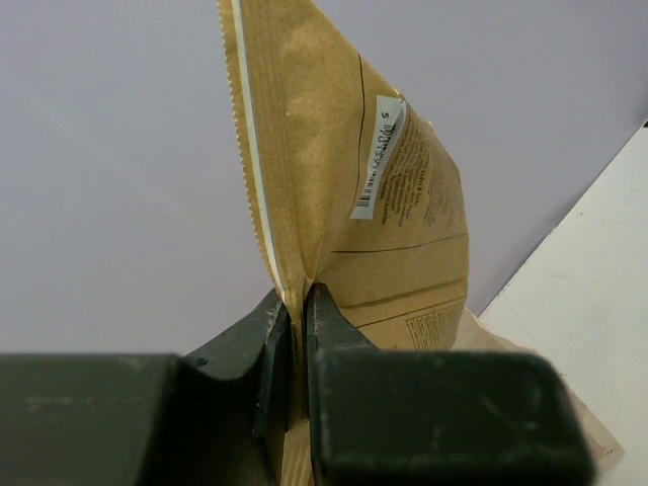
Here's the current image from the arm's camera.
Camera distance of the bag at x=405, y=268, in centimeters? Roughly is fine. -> 18 centimeters from the camera.
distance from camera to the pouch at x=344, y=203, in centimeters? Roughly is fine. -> About 13 centimeters from the camera.
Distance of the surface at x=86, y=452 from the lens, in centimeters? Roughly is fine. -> Approximately 3 centimeters.
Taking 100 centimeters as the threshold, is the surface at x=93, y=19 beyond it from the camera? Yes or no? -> No
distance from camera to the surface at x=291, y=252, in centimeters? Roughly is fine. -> That's 12 centimeters.
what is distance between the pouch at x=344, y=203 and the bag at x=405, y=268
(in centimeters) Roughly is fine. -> 6 centimeters
